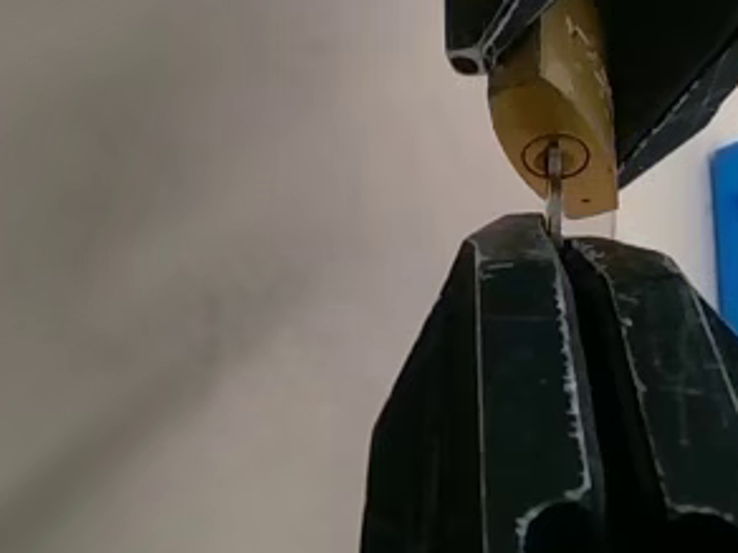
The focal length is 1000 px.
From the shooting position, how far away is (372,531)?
6.6 cm

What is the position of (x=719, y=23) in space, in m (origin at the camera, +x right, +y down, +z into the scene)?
(0.047, -0.034, 0.129)

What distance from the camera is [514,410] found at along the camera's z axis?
0.064 m

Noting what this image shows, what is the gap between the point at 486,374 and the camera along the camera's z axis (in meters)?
0.066

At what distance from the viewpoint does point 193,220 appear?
20.0 cm

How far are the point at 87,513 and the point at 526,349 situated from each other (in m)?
0.116

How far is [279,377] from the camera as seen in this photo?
0.691 feet

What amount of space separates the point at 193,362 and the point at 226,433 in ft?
0.050

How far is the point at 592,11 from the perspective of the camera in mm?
120

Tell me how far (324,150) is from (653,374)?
0.179m

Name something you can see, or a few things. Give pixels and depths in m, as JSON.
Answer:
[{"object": "key", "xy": [557, 200], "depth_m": 0.115}]

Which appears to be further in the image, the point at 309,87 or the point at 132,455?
the point at 309,87

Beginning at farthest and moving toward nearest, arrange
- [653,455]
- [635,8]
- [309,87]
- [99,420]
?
1. [309,87]
2. [99,420]
3. [635,8]
4. [653,455]

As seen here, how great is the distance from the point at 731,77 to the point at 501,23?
0.046 metres

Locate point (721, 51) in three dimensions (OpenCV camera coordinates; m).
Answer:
(0.047, -0.030, 0.127)

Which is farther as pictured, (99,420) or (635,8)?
(99,420)

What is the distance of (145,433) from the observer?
179 millimetres

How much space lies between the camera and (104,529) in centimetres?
16.8
